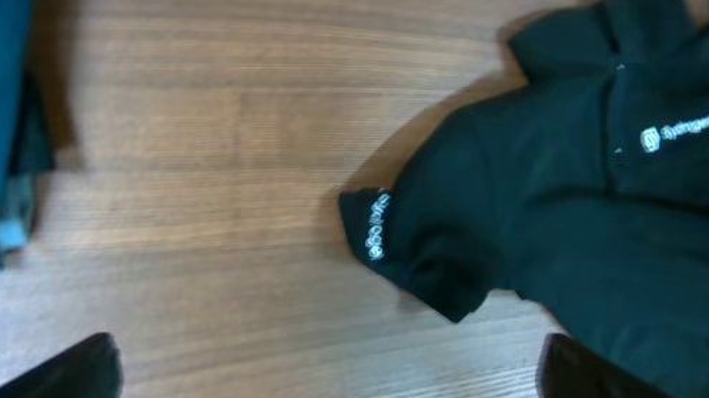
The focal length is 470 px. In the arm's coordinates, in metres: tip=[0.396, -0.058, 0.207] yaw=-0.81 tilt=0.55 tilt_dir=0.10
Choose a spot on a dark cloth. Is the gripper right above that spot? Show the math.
Dark cloth: pixel (587, 196)
Going straight down, the gripper lands at: (211, 232)
Offset right in the picture ≈ 0.333 m
Offset up in the picture ≈ 0.024 m
Picture right, in the arm's axes = (cos(yaw), sin(yaw)) = (cos(-0.81), sin(-0.81)) = (0.689, -0.724)
Picture up, in the arm's axes = (-sin(yaw), cos(yaw)) = (0.724, 0.689)
Move = offset right · picture right + offset up · picture up = 0.333 · (0.689, -0.724) + 0.024 · (0.724, 0.689) = (0.247, -0.225) m
New position = tip + move = (0.396, -0.058) + (0.247, -0.225) = (0.643, -0.283) m
Length of the move = √(0.247² + (-0.225)²) = 0.334 m
Lined up (within 0.02 m)? 0.334 ≥ 0.02, so no
